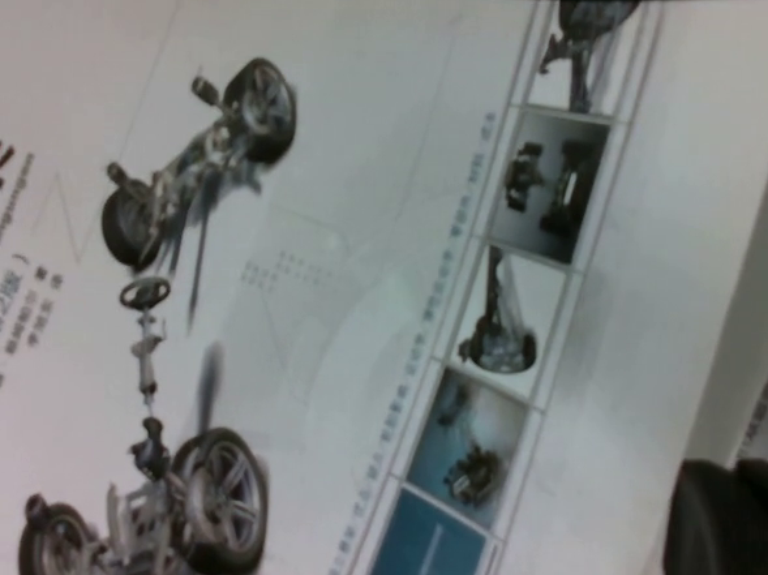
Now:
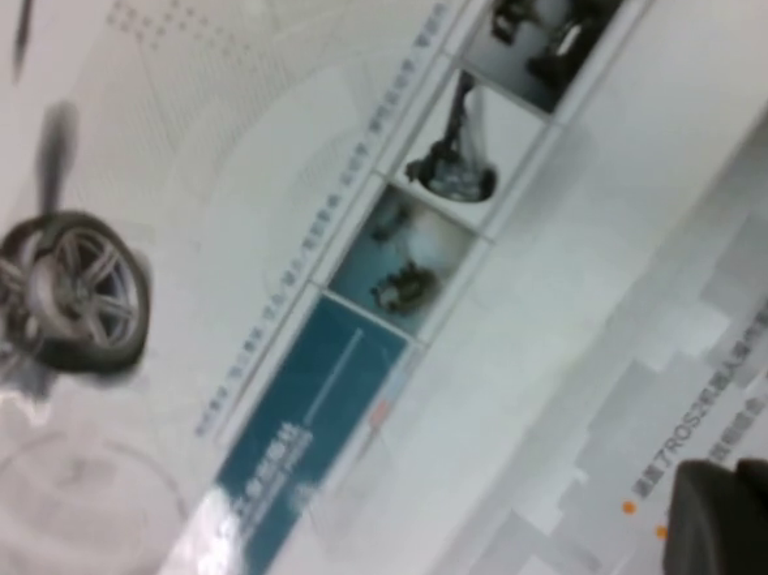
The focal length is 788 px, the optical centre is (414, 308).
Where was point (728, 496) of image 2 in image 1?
on the gripper
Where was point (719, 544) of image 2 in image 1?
on the gripper
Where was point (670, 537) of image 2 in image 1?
on the gripper
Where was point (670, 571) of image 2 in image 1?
on the gripper
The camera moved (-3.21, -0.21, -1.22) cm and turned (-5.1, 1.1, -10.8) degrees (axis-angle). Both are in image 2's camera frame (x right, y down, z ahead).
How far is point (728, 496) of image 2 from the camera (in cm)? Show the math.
In image 1: it moves with the camera, so can't triangulate
Estimated depth ≈ 10.1 cm
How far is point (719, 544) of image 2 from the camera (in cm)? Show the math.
In image 1: it moves with the camera, so can't triangulate
Estimated depth ≈ 9.1 cm
